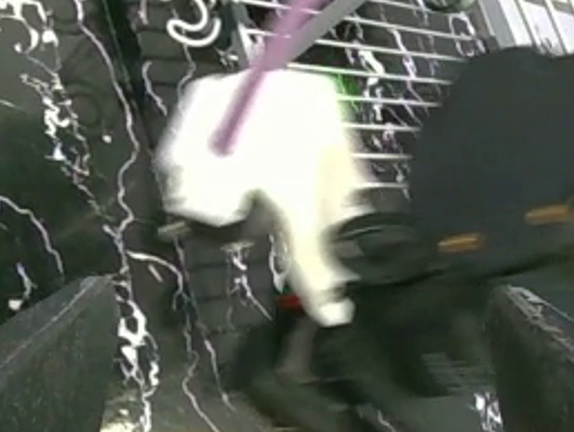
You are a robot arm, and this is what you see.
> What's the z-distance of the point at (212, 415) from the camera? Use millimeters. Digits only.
516
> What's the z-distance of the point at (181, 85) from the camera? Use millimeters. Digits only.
596
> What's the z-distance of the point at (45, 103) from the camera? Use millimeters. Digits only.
523
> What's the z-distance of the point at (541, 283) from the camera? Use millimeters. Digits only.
201
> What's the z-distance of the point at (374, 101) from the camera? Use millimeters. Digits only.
722
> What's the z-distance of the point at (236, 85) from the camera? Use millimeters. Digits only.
263
